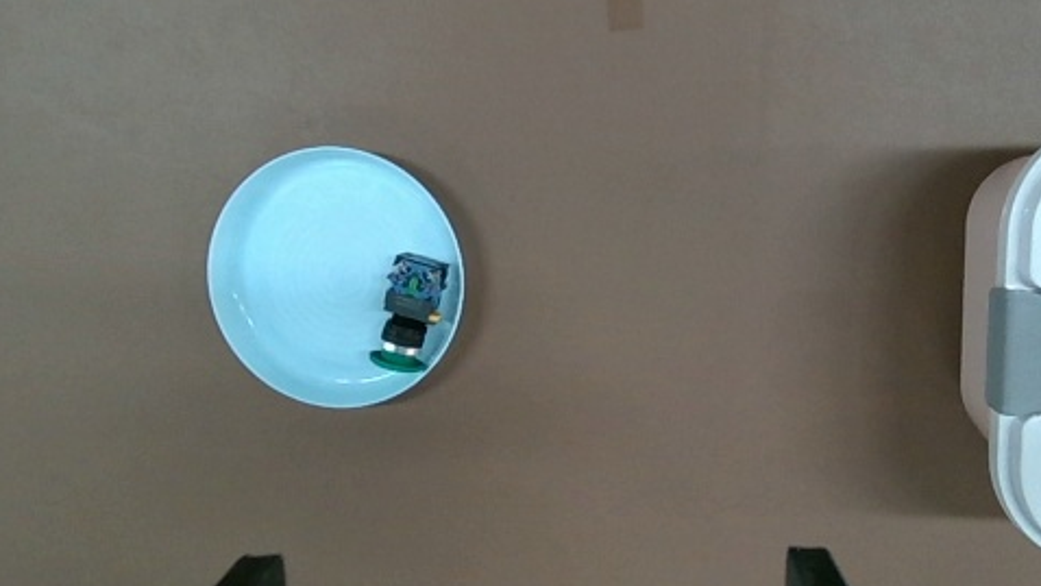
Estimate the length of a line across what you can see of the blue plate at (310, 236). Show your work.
Real size ≈ 18.3 cm
Edge pixels: (335, 149), (335, 406)
Apparent size = 406 − 149 = 257 px
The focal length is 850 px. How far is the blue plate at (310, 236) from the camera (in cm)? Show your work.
Distance = focal length × real size / apparent size = 850 × 18.3 / 257 = 60.5 cm
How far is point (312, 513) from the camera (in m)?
0.63
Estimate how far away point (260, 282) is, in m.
0.61
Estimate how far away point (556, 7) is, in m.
0.57
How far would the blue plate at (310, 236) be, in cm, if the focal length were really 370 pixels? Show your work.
Distance = focal length × real size / apparent size = 370 × 18.3 / 257 = 26.3 cm
